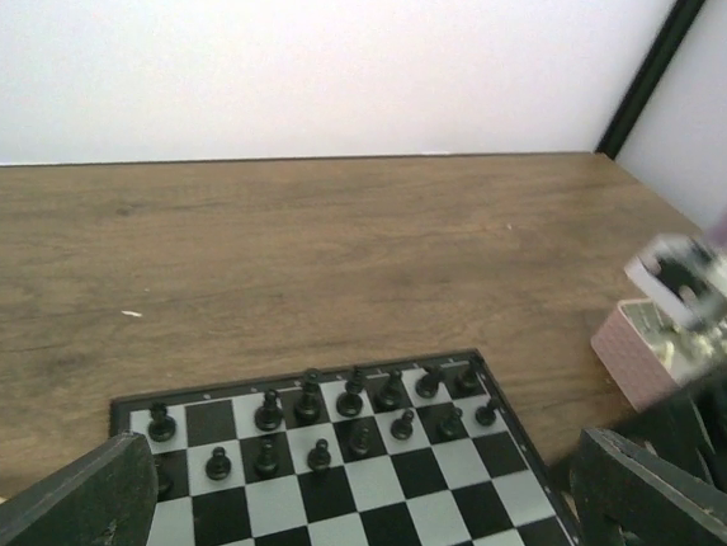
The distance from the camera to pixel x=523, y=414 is 40 cm.
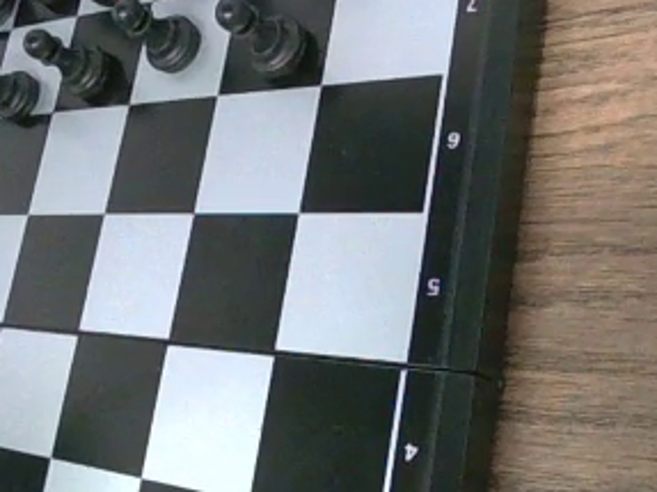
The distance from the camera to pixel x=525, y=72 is 19 cm.
